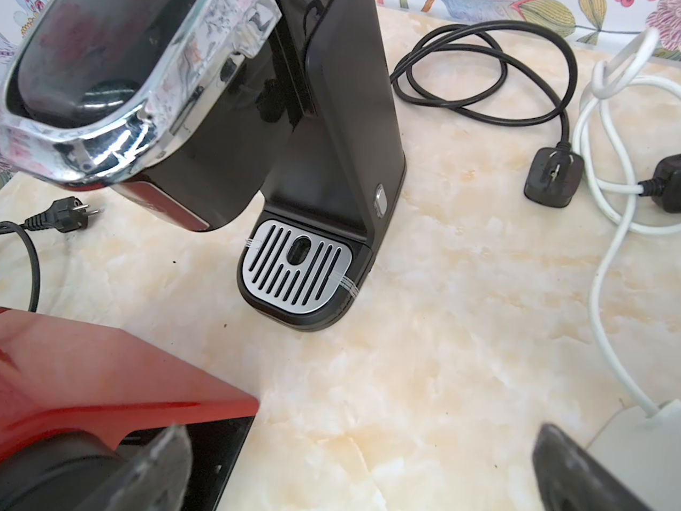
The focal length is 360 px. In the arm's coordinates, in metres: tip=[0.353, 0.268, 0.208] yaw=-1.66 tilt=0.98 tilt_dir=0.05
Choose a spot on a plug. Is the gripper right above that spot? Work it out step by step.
Plug: pixel (556, 170)
Where the gripper would land: (415, 454)
Error right in the image: about 0.134 m
Error up in the image: about 0.197 m
Image right, in the arm's axes = (cos(yaw), sin(yaw)) = (cos(-1.66), sin(-1.66)) = (-0.089, -0.996)
Image up, in the arm's axes = (-sin(yaw), cos(yaw)) = (0.996, -0.089)
Move = error right * image right + error up * image up = 0.134 * (-0.089, -0.996) + 0.197 * (0.996, -0.089) = (0.184, -0.151) m
New position = tip + move = (0.353, 0.268) + (0.184, -0.151) = (0.537, 0.117) m
Length of the move = sqrt(0.184^2 + (-0.151)^2) = 0.238 m
Lined up (within 0.02 m)? 0.238 >= 0.02, so no
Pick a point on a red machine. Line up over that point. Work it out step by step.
Red machine: pixel (28, 469)
Where the gripper would land: (415, 454)
Error right in the image: about -0.123 m
Error up in the image: about -0.006 m
Image right, in the arm's axes = (cos(yaw), sin(yaw)) = (cos(-1.66), sin(-1.66)) = (-0.089, -0.996)
Image up, in the arm's axes = (-sin(yaw), cos(yaw)) = (0.996, -0.089)
Move = error right * image right + error up * image up = -0.123 * (-0.089, -0.996) + (-0.006) * (0.996, -0.089) = (0.005, 0.123) m
New position = tip + move = (0.353, 0.268) + (0.005, 0.123) = (0.358, 0.391) m
Length of the move = sqrt(0.005^2 + 0.123^2) = 0.123 m
Lined up already (within 0.02 m)? 0.123 >= 0.02, so no
